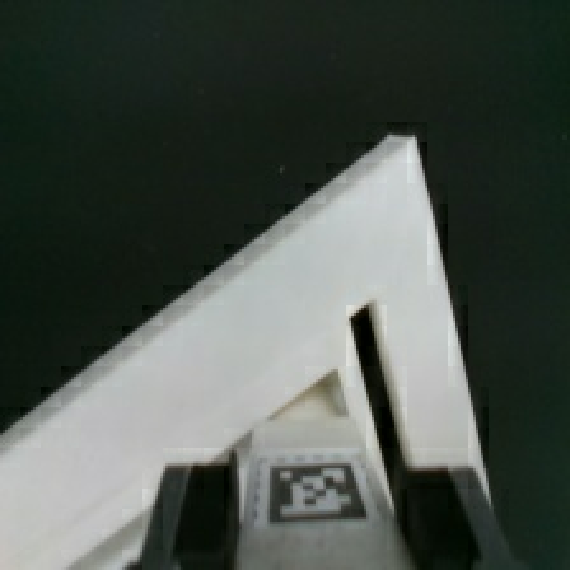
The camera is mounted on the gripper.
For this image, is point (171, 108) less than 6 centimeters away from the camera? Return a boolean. False
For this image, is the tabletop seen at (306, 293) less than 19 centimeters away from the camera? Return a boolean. True
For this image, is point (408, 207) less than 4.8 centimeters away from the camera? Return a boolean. False
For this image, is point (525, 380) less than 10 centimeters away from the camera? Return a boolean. False
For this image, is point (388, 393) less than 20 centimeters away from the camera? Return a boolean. True
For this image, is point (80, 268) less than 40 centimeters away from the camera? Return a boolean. True
